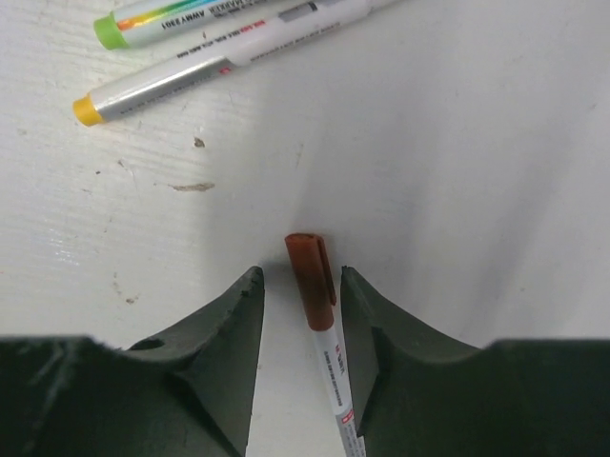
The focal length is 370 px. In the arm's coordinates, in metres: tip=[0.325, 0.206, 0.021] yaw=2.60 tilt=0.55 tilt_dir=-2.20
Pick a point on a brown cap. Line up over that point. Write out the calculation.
Brown cap: at (306, 248)
Where the gripper would land: (302, 274)
Offset right in the image ≈ 0.001 m
Offset up in the image ≈ 0.014 m
Image right, in the arm's axes = (cos(yaw), sin(yaw)) = (cos(2.60), sin(2.60)) = (-0.857, 0.516)
Image up, in the arm's axes = (-sin(yaw), cos(yaw)) = (-0.516, -0.857)
Move = offset right * image right + offset up * image up = 0.001 * (-0.857, 0.516) + 0.014 * (-0.516, -0.857) = (-0.008, -0.011) m
Goal = tip + move = (0.325, 0.206) + (-0.008, -0.011) = (0.317, 0.195) m
Length of the move = sqrt((-0.008)^2 + (-0.011)^2) = 0.014 m
Lined up before the move (within 0.02 m)? 0.014 < 0.02, so yes
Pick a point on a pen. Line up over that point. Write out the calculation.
Pen: at (310, 19)
Where the gripper would land: (302, 274)
Offset right in the image ≈ 0.002 m
Offset up in the image ≈ 0.090 m
Image right, in the arm's axes = (cos(yaw), sin(yaw)) = (cos(2.60), sin(2.60)) = (-0.857, 0.516)
Image up, in the arm's axes = (-sin(yaw), cos(yaw)) = (-0.516, -0.857)
Move = offset right * image right + offset up * image up = 0.002 * (-0.857, 0.516) + 0.090 * (-0.516, -0.857) = (-0.048, -0.076) m
Goal = tip + move = (0.325, 0.206) + (-0.048, -0.076) = (0.277, 0.130) m
Length of the move = sqrt((-0.048)^2 + (-0.076)^2) = 0.090 m
Lined up before the move (within 0.02 m)? 0.090 >= 0.02, so no
